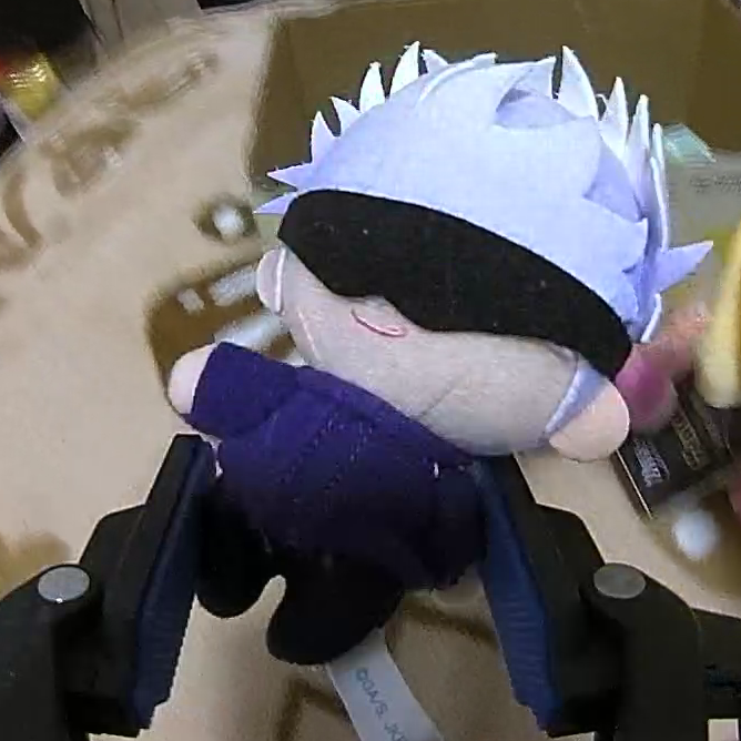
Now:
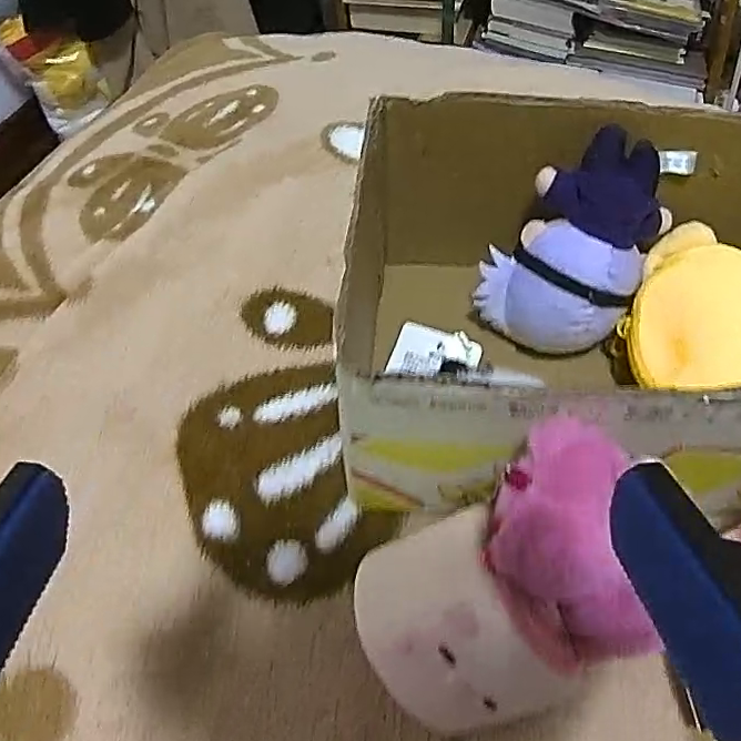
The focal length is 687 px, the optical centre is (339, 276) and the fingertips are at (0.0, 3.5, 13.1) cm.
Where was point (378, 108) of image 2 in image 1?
[281, 24]
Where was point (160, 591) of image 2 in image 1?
[144, 441]
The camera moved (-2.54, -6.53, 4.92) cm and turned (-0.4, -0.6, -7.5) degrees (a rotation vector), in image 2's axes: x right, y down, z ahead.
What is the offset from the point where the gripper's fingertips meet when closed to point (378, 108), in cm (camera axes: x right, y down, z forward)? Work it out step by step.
Match in image 1: (281, 24)
Lens distortion: too large to triangulate
Depth ≈ 28.8 cm
Right of the camera ≈ 1.7 cm
Down from the camera ≈ -7.2 cm
Offset = (right, down, depth) − fingertips = (1.7, -7.2, 28.8) − (0.0, 3.5, 13.1) = (1.7, -10.7, 15.7) cm
If I closed now, would that point be between the fingertips? no
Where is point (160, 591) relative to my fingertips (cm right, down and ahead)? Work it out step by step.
Match in image 1: (144, 441)
Lens distortion: too large to triangulate
Depth ≈ 26.1 cm
Right of the camera ≈ -7.6 cm
Down from the camera ≈ 13.3 cm
Offset = (right, down, depth) − fingertips = (-7.6, 13.3, 26.1) − (0.0, 3.5, 13.1) = (-7.6, 9.8, 13.0) cm
If I closed now, would that point be between the fingertips? no
